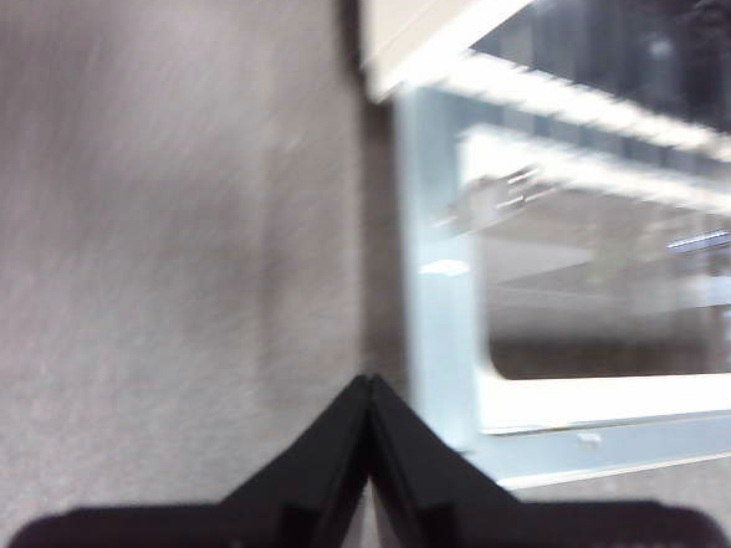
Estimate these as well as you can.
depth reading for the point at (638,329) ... 338 millimetres
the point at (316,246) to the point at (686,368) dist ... 258 millimetres
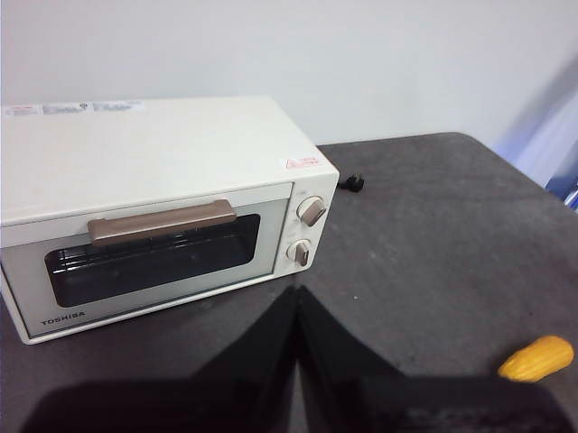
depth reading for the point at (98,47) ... 627 millimetres
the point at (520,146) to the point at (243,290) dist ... 1120 millimetres
